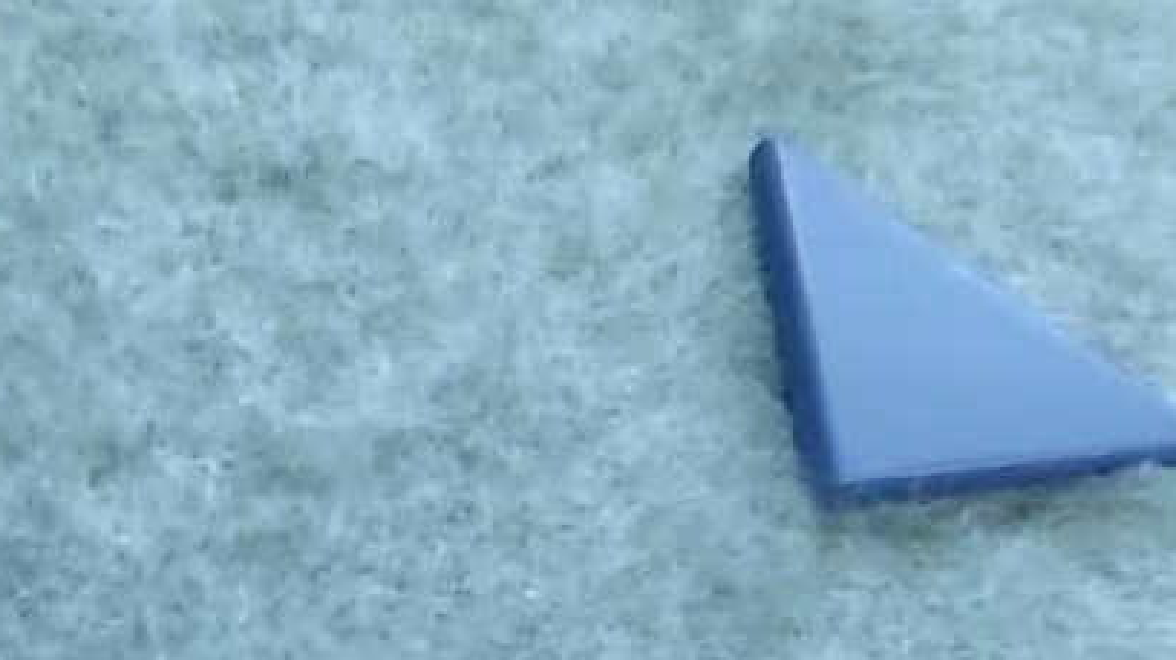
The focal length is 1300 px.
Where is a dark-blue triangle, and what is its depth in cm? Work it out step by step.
Pixel: (926, 378)
Edges: (848, 502), (994, 287)
Span in the image = √((994 - 848)² + (502 - 287)²) = 260 px
Real span ≈ 3.3 cm
Depth = focal length · real span / span in the image = 1300 · 3.3 / 260 = 16.5 cm
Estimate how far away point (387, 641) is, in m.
0.15
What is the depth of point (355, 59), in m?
0.17
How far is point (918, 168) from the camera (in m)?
0.17
